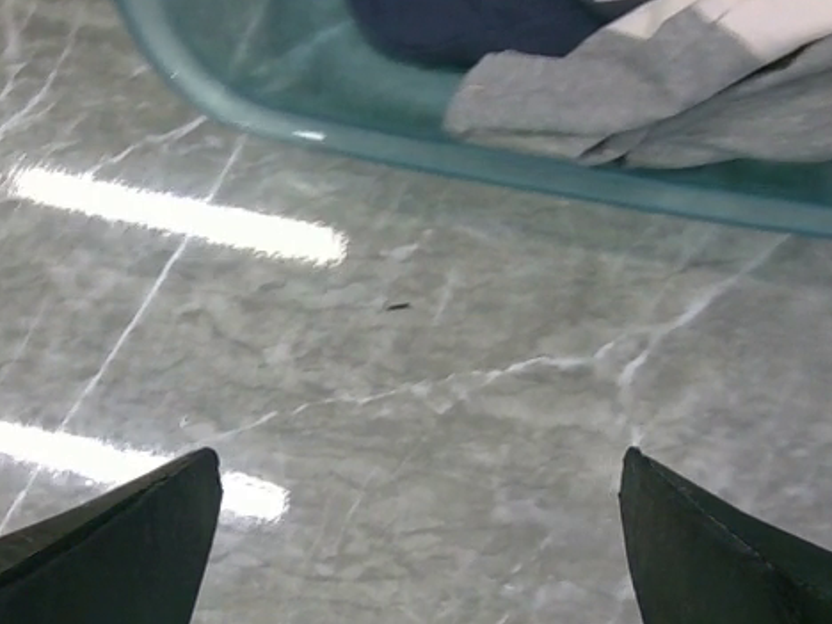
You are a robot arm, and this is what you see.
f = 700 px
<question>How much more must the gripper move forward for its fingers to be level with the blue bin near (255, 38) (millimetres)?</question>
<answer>256 mm</answer>
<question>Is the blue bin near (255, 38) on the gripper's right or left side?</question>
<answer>left</answer>
